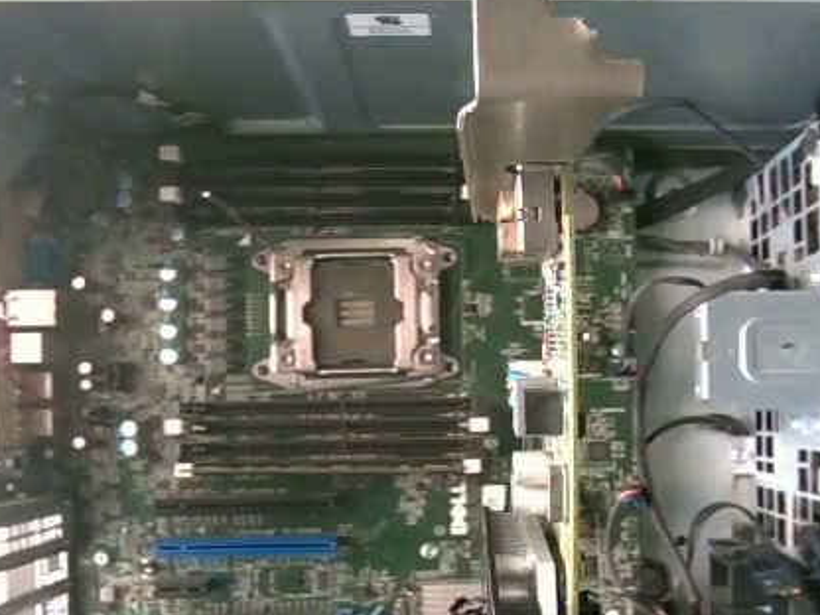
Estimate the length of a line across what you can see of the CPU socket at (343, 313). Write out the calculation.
Real size ≈ 8.4 cm
Edges: (271, 313), (438, 313)
Size in pixels = 438 − 271 = 167 px
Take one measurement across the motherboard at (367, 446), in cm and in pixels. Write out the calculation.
Real size ≈ 28.0 cm
Edges: (75, 466), (627, 430)
Size in pixels = √((627 − 75)² + (466 − 430)²) = 553 px
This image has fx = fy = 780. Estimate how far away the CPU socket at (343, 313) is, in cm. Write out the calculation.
Distance from the camera = focal length × real size / size in pixels = 780 × 8.4 / 167 = 39.2 cm
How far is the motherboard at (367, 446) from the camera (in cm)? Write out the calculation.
Distance from the camera = focal length × real size / size in pixels = 780 × 28.0 / 553 = 39.5 cm
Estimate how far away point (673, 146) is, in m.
0.41
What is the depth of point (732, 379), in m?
0.32
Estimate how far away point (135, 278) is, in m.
0.39
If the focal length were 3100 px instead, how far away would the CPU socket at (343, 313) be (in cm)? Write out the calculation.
Distance from the camera = focal length × real size / size in pixels = 3100 × 8.4 / 167 = 155.9 cm
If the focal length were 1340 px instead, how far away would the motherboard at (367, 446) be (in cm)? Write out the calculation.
Distance from the camera = focal length × real size / size in pixels = 1340 × 28.0 / 553 = 67.8 cm
